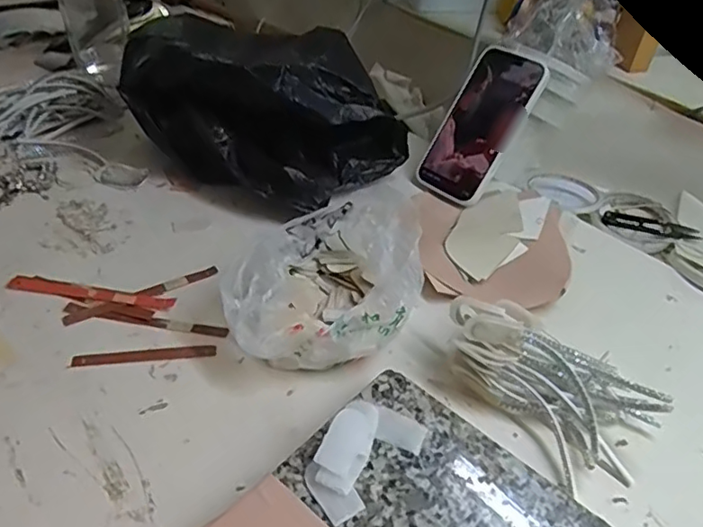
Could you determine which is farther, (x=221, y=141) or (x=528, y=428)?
(x=221, y=141)

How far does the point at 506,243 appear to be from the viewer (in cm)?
58.4

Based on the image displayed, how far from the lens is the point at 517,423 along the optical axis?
45.4 cm

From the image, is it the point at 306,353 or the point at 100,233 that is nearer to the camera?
the point at 306,353

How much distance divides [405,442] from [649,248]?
15.59 inches

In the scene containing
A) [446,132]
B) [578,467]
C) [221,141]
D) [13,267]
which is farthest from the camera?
[446,132]

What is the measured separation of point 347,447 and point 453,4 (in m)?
0.72

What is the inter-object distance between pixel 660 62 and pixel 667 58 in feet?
0.07

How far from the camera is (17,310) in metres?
0.50

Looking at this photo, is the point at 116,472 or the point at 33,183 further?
the point at 33,183

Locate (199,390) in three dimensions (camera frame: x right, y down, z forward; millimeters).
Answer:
(-116, 97, 454)

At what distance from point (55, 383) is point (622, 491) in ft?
1.37

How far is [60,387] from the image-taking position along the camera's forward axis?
0.45 m

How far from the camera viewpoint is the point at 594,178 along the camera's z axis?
71.5 centimetres

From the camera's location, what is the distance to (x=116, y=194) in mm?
622

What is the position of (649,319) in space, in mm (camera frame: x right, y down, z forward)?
(271, 51, 541)

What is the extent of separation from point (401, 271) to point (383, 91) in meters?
0.46

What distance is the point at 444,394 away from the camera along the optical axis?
0.47 metres

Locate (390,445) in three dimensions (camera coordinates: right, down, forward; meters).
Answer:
(0.026, 0.122, 0.398)

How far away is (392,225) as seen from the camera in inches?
20.48

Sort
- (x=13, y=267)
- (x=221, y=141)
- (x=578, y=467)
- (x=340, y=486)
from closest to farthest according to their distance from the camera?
(x=340, y=486) < (x=578, y=467) < (x=13, y=267) < (x=221, y=141)

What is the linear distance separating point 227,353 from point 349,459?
153 millimetres

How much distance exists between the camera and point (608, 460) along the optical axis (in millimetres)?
426
